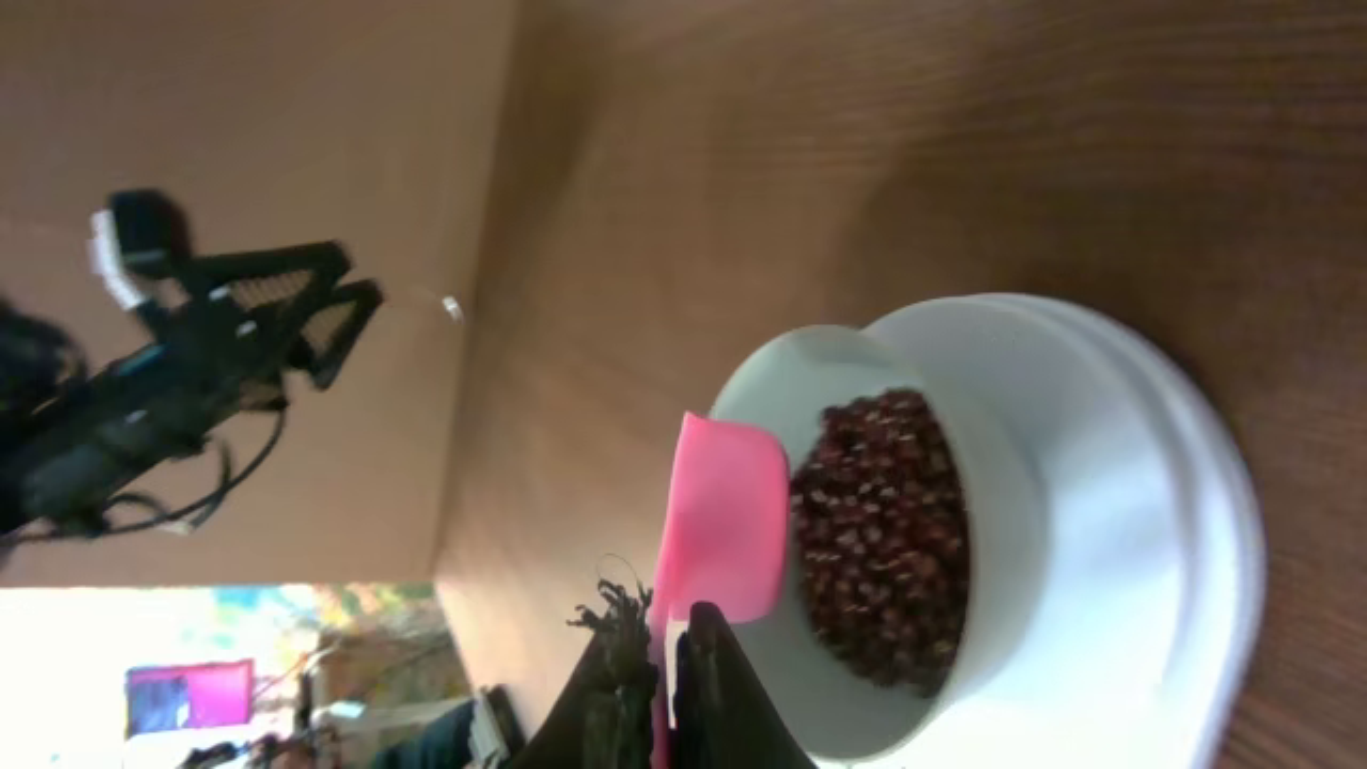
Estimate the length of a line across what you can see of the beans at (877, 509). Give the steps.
Actual size ~ 8.8 cm
Edge pixels: (860, 398), (904, 681)
Apparent size = sqrt((904 - 860)**2 + (681 - 398)**2) = 286 px
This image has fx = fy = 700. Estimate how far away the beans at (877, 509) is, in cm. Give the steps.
Depth = focal length * actual size / apparent size = 700 * 8.8 / 286 = 21.5 cm
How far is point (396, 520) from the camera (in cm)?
94.3
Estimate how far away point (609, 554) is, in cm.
49.6
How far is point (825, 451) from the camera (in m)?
0.241
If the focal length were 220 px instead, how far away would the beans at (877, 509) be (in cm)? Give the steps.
Depth = focal length * actual size / apparent size = 220 * 8.8 / 286 = 6.8 cm
